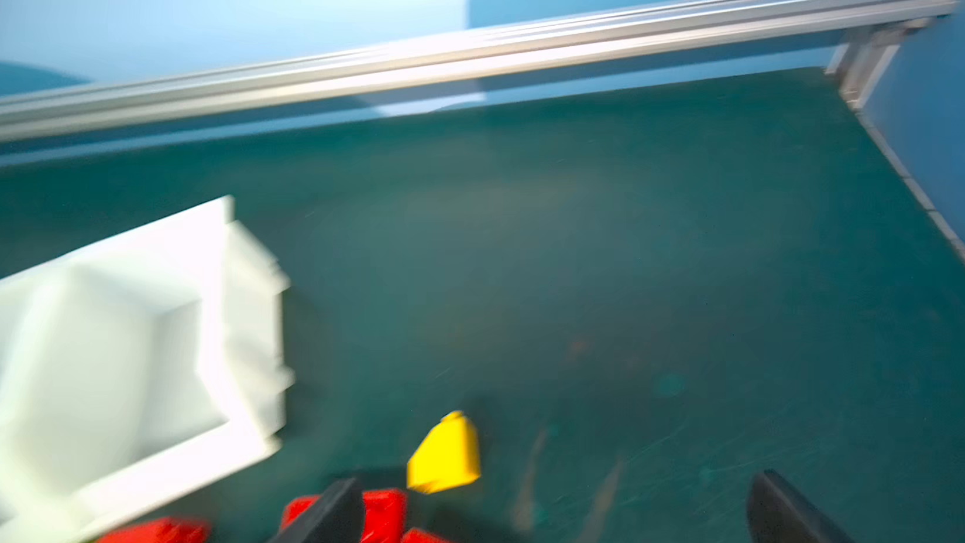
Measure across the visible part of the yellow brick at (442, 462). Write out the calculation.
Real span ≈ 4.4 cm
Edges: (438, 424), (445, 490)
Span in the image = √((445 - 438)² + (490 - 424)²) = 66 px
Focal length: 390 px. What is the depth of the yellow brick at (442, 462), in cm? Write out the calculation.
Distance from the camera = focal length × real span / span in the image = 390 × 4.4 / 66 = 26.0 cm
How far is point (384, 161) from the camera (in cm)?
43.3
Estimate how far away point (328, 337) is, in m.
0.324
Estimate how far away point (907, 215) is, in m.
0.325
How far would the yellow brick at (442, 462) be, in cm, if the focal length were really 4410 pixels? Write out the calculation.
Distance from the camera = focal length × real span / span in the image = 4410 × 4.4 / 66 = 294.0 cm
